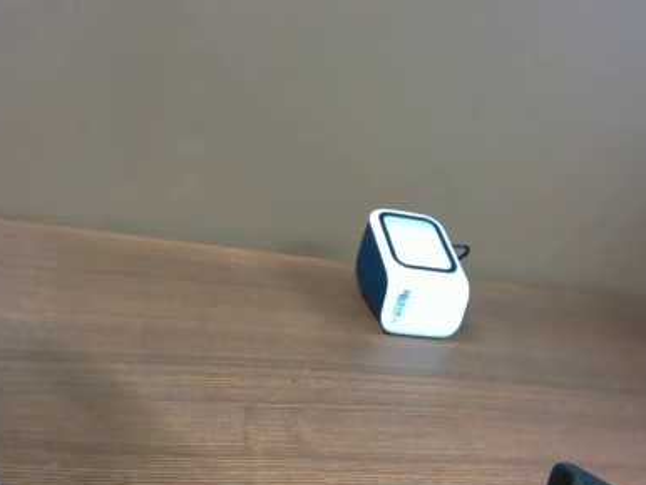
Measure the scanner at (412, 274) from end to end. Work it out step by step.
Physical span ≈ 11.1 cm
Edge pixels: (357, 274), (466, 274)
Span in pixels = 466 - 357 = 109 px
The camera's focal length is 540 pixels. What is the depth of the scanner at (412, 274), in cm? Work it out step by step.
Depth = focal length × physical span / span in pixels = 540 × 11.1 / 109 = 55.0 cm
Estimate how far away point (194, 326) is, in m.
0.473
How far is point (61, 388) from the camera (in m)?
0.370
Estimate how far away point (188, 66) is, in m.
0.555
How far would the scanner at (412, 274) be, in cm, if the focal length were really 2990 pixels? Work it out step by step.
Depth = focal length × physical span / span in pixels = 2990 × 11.1 / 109 = 304.5 cm
